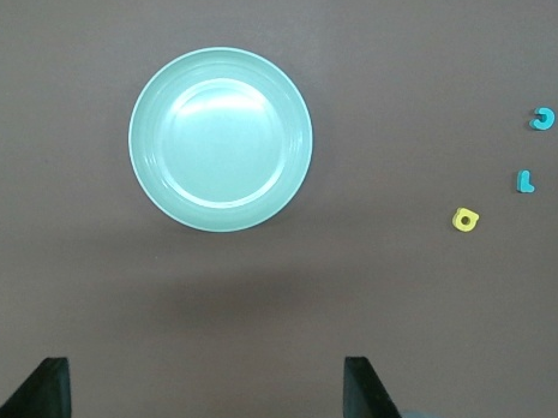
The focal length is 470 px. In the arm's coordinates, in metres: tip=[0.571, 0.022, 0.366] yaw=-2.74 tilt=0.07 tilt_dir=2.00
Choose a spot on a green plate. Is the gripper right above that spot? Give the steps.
Green plate: at (221, 138)
Going straight down, the gripper lands at: (228, 196)
Offset right in the image ≈ -0.007 m
Offset up in the image ≈ 0.066 m
Image right, in the arm's axes = (cos(yaw), sin(yaw)) = (cos(-2.74), sin(-2.74)) = (-0.920, -0.391)
Image up, in the arm's axes = (-sin(yaw), cos(yaw)) = (0.391, -0.920)
Move = offset right × image right + offset up × image up = -0.007 × (-0.920, -0.391) + 0.066 × (0.391, -0.920) = (0.032, -0.058) m
Goal = tip + move = (0.571, 0.022) + (0.032, -0.058) = (0.603, -0.036) m
Distance to move = √(0.032² + (-0.058)²) = 0.066 m
Lined up (within 0.02 m)? 0.066 ≥ 0.02, so no
